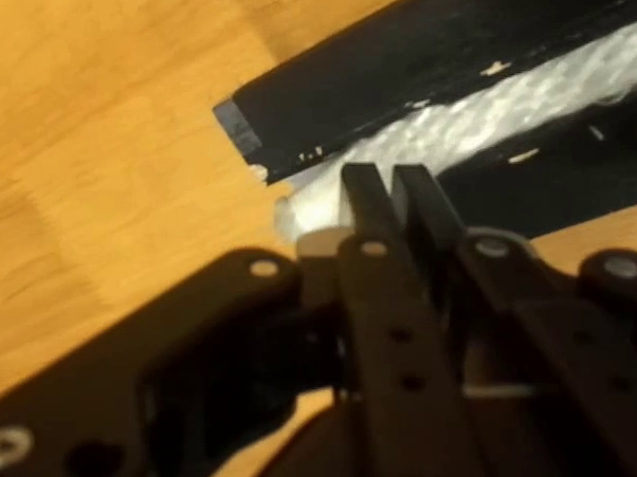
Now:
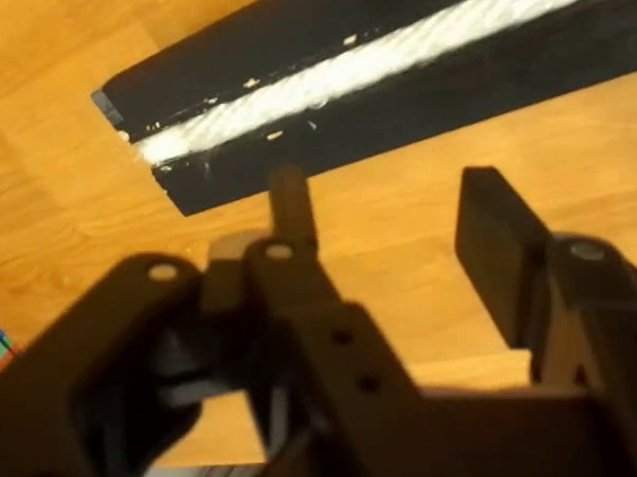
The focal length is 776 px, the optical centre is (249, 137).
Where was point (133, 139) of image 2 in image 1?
[275, 176]
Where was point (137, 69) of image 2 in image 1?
[278, 72]
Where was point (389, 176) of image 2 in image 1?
hidden
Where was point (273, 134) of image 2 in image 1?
[507, 159]
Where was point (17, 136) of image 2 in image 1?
[54, 207]
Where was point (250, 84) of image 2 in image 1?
[479, 75]
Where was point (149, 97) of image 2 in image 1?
[301, 109]
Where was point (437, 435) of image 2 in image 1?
on the gripper
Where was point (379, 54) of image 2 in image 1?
out of view
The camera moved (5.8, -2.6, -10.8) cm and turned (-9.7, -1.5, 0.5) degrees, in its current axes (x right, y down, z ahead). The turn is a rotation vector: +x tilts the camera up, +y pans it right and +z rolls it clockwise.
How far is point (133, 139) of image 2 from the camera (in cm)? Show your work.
Same point in image 1: (275, 176)
Lens distortion: small
With the camera's turn undone = (275, 176) rotated by (9.7, 1.5, -0.5) degrees = (295, 44)
Shift in x = 295 − 133 = 162 px
Pixels from centre = 295 − 249 = 46 px
Depth = (focal length × move right − pixels from centre × move ahead) ÷ shift = (776 × 5.8 − 46 × (-10.8)) ÷ 162 = (4500.8 − (-496.8)) ÷ 162 = 4997.6 ÷ 162 = 30.8 cm
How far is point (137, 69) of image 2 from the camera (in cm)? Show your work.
Same point in image 1: (278, 72)
Lens distortion: small
With the camera's turn undone = (278, 72) rotated by (9.7, 1.5, -0.5) degrees = (298, -64)
Shift in x = 298 − 137 = 161 px
Pixels from centre = 298 − 249 = 49 px
Depth = (focal length × move right − pixels from centre × move ahead) ÷ shift = (776 × 5.8 − 49 × (-10.8)) ÷ 161 = (4500.8 − (-529.2)) ÷ 161 = 5030 ÷ 161 = 31.2 cm
